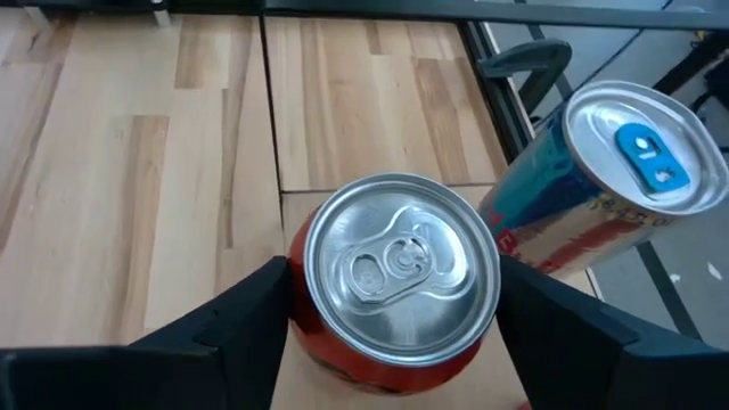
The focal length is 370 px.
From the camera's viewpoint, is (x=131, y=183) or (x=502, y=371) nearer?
(x=502, y=371)

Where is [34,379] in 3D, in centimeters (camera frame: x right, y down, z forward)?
(-3.1, 1.7, 3.5)

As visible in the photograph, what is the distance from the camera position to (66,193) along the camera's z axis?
0.877 ft

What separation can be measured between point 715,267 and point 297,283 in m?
1.807

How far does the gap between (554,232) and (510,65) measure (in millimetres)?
277

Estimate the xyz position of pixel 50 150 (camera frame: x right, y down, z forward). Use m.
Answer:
(-0.240, -0.044, 0.281)

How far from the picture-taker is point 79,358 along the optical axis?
0.113 ft

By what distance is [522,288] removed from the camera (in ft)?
0.287

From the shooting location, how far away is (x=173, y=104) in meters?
0.317

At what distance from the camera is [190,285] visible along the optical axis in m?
0.250

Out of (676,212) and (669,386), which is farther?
(676,212)

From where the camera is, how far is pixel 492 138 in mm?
346

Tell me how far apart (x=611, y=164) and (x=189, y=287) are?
246mm

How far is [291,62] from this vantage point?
358 millimetres

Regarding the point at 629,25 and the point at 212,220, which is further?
the point at 212,220

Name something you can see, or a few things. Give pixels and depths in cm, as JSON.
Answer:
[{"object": "red can", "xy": [392, 279], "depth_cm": 9.5}]

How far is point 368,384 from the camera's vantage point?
93mm

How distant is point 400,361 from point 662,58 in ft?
8.196
